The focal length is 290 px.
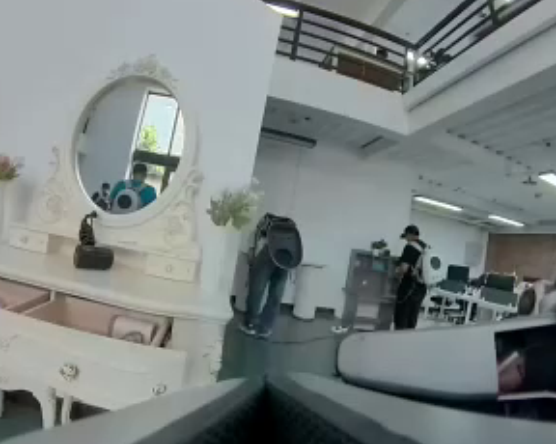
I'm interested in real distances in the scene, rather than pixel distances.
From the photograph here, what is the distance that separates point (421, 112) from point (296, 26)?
5.460 feet

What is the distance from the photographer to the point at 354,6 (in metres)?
3.962

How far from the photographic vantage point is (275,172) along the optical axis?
12.571 feet

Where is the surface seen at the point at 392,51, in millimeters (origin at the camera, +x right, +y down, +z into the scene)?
(1437, -2113, 3218)

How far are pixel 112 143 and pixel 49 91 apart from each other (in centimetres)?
39.1

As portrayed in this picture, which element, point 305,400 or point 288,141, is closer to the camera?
point 305,400

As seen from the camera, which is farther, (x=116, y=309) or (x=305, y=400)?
(x=116, y=309)

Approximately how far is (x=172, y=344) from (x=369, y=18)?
5.190m

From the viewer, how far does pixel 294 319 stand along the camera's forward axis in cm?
349.1

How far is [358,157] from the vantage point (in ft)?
13.454

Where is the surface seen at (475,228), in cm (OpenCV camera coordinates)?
(390.8, 12.1, 519.4)

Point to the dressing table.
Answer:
[45,317]

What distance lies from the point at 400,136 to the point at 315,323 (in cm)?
246.9

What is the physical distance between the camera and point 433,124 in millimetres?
2709

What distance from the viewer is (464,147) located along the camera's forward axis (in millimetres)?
3267

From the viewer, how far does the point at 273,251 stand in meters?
2.439

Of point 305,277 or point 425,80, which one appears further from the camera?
point 305,277

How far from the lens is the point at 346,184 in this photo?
4047 millimetres
